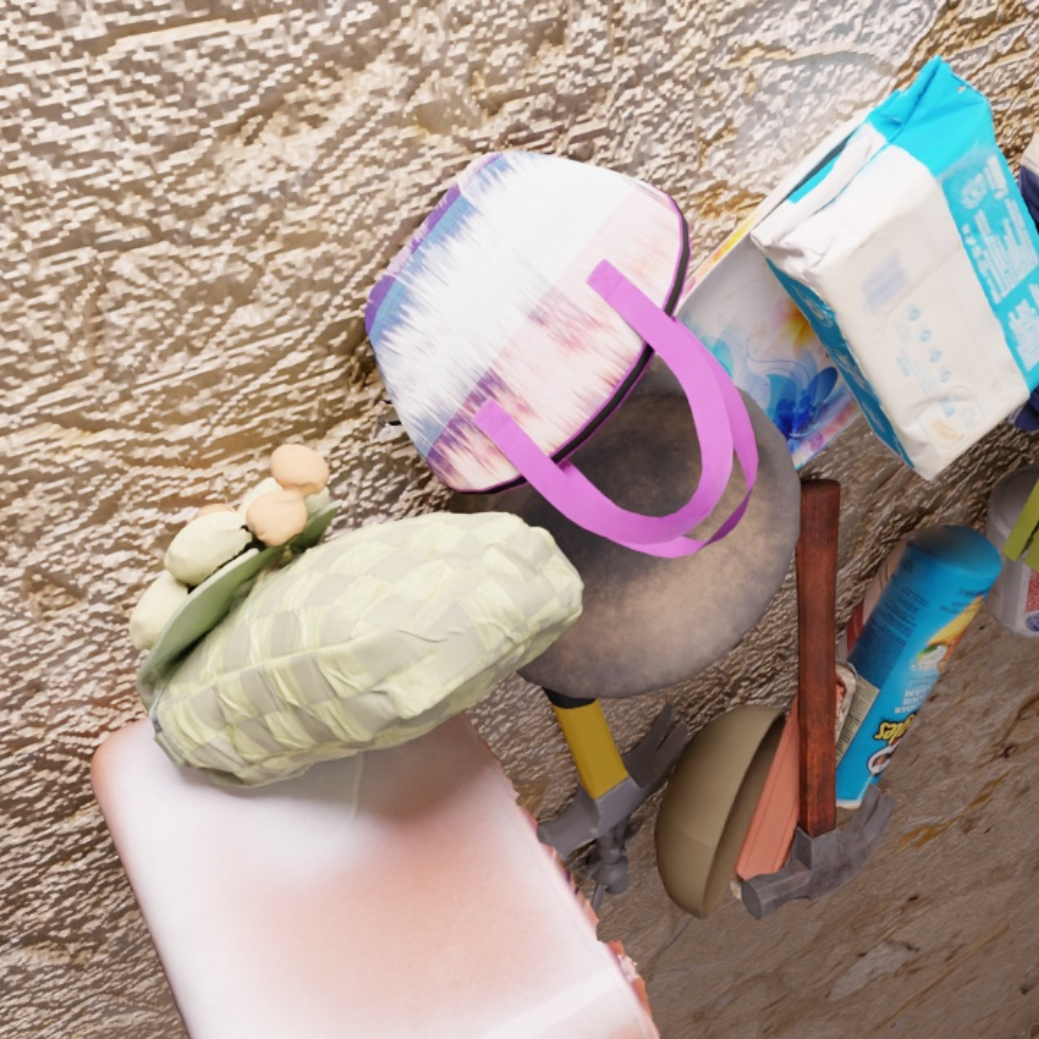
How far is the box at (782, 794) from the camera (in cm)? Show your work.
Edge pixels: (839, 663), (759, 875)
Real size parallel to the image plane ≈ 15.8 cm
Size in pixels = √((839 - 759)² + (875 - 663)²) = 227 px
Focal length ≈ 1320 px
Depth = focal length × real size / size in pixels = 1320 × 15.8 / 227 = 91.9 cm
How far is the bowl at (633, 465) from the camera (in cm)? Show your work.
Edge pixels: (520, 672), (798, 478)
Real size parallel to the image plane ≈ 15.6 cm
Size in pixels = √((798 - 520)² + (672 - 478)²) = 339 px
Depth = focal length × real size / size in pixels = 1320 × 15.6 / 339 = 60.7 cm
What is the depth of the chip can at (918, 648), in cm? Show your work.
Edge pixels: (989, 541), (837, 805)
Real size parallel to the image plane ≈ 22.1 cm
Size in pixels = √((989 - 837)² + (805 - 541)²) = 305 px
Depth = focal length × real size / size in pixels = 1320 × 22.1 / 305 = 95.6 cm
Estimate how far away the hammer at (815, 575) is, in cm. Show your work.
Edge pixels: (832, 479), (765, 915)
Real size parallel to the image plane ≈ 28.5 cm
Size in pixels = √((832 - 765)² + (915 - 479)²) = 441 px
Depth = focal length × real size / size in pixels = 1320 × 28.5 / 441 = 85.3 cm
